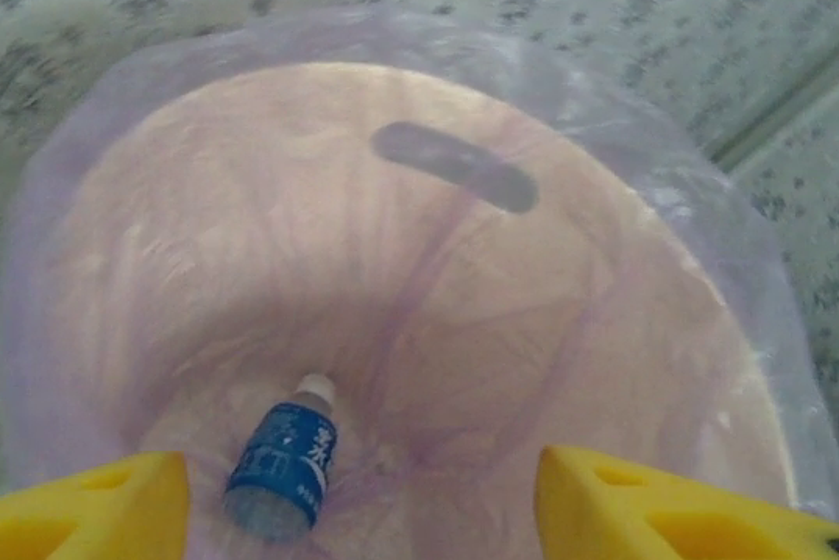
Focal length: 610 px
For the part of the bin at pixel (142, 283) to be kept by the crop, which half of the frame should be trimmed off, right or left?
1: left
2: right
2
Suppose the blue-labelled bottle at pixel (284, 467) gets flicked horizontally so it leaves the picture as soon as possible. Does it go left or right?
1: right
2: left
2
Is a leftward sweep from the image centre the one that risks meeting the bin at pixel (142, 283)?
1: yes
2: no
1
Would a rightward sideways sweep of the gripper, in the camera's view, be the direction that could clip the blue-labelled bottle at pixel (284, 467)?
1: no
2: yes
1
